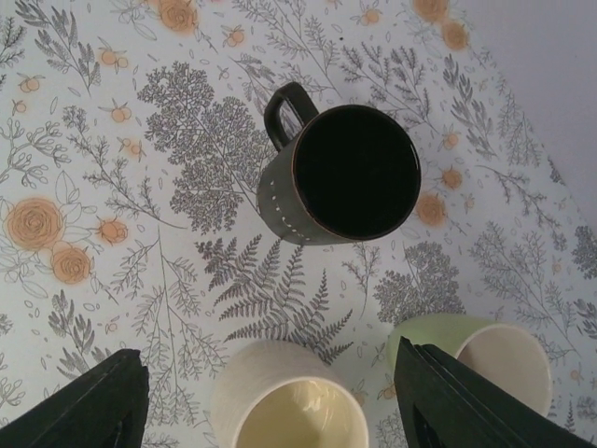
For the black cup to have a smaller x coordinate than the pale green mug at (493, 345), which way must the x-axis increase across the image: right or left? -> right
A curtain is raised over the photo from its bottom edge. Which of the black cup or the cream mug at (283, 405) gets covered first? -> the cream mug
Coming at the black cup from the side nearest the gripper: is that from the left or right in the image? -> left
